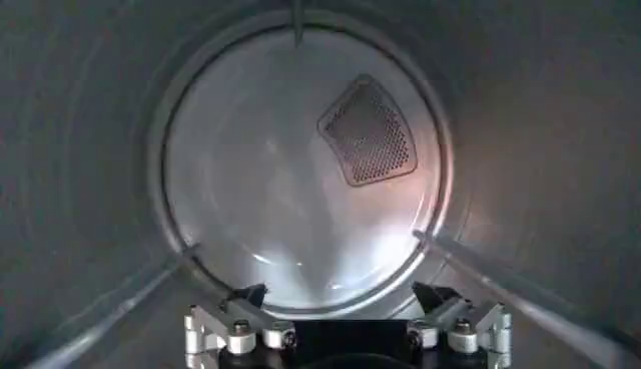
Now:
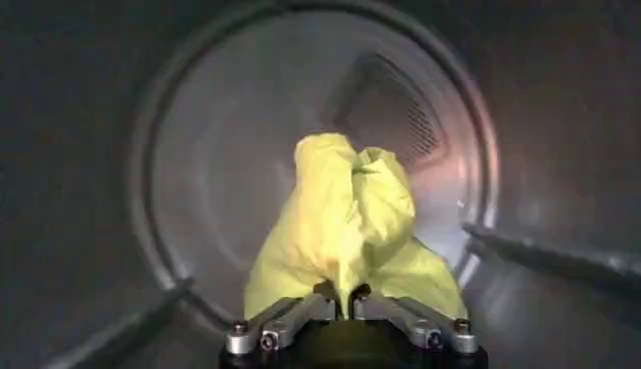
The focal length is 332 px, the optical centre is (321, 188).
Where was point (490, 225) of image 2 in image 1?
[437, 231]
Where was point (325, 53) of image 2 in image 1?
[326, 69]
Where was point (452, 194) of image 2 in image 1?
[412, 201]
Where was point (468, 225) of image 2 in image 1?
[421, 228]
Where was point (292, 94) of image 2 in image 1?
[294, 100]
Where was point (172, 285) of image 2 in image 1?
[177, 248]
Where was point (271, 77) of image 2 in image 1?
[278, 83]
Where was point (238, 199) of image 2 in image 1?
[237, 182]
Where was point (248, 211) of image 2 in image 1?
[245, 193]
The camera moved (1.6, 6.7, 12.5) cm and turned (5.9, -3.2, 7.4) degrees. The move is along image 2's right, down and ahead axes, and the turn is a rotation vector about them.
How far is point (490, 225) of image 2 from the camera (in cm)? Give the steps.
In image 1: (437, 231)
Lens distortion: small
Without the rotation = (437, 231) rotated by (-5.9, 3.2, -7.4) degrees = (467, 250)
Disparity in y = 250 - 225 = 25 px
Pixels from centre = 250 - 188 = 62 px
Depth = (focal length · move down - pixels from centre · move ahead) / disparity = (332 · 6.7 - 62 · 12.5) / 25 = (2224.4 - 775) / 25 = 1449.4 / 25 = 58.0 cm
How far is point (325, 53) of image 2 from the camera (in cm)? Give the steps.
In image 1: (326, 69)
Lens distortion: small
Without the rotation = (326, 69) rotated by (-5.9, 3.2, -7.4) degrees = (331, 105)
Disparity in y = 105 - 53 = 52 px
Pixels from centre = 105 - 188 = -83 px
Depth = (focal length · move down - pixels from centre · move ahead) / disparity = (332 · 6.7 - (-83) · 12.5) / 52 = (2224.4 - (-1037.5)) / 52 = 3261.9 / 52 = 62.7 cm
